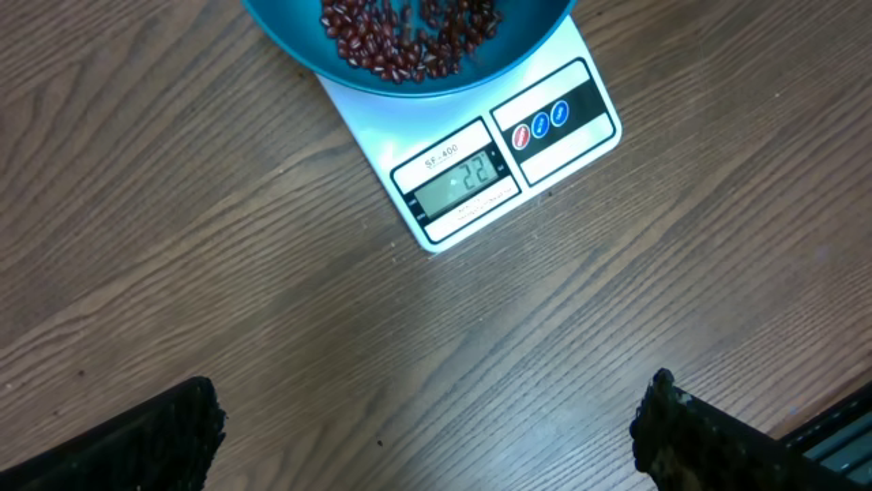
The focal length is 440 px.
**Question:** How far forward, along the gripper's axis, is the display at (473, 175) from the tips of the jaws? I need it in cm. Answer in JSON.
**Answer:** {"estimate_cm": 20.4}

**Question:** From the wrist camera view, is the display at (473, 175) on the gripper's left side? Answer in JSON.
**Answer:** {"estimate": false}

